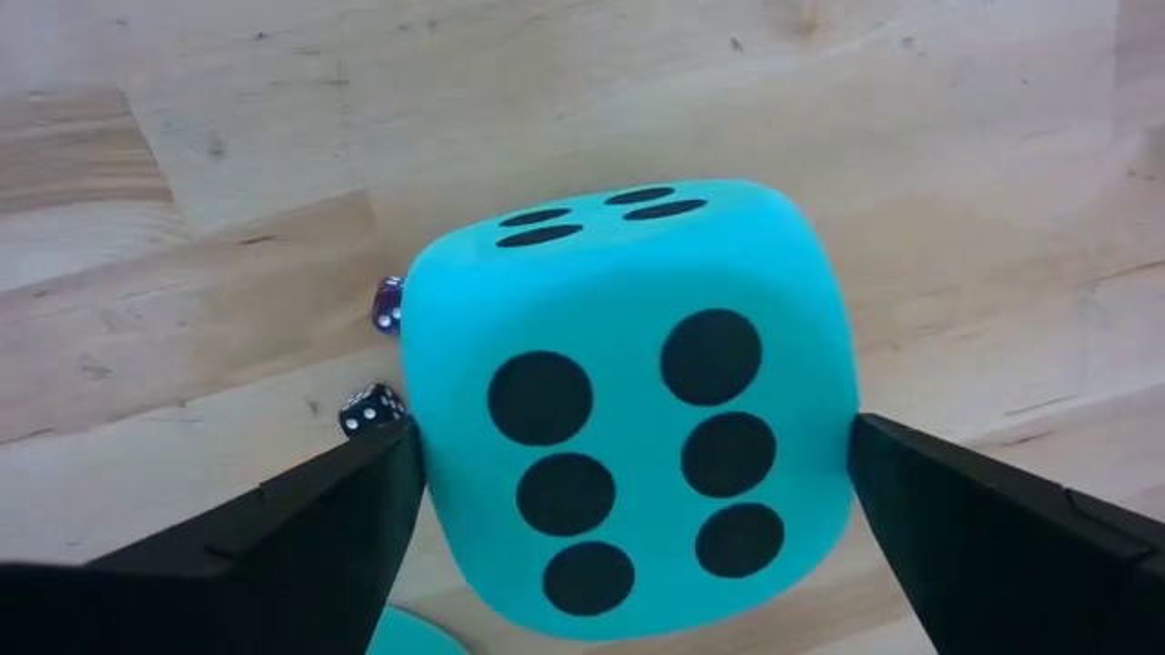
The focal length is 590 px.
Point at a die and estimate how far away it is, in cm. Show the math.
Location: (628, 352)
Opposite edges: (424, 454), (855, 368)
Span in pixels = √((855 − 424)² + (454 − 368)²) = 439 px
Real span ≈ 8.0 cm
Depth = focal length × real span / span in pixels = 590 × 8.0 / 439 = 10.8 cm
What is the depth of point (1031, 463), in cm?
21.1
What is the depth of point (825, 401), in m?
0.107
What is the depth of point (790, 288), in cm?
10.2
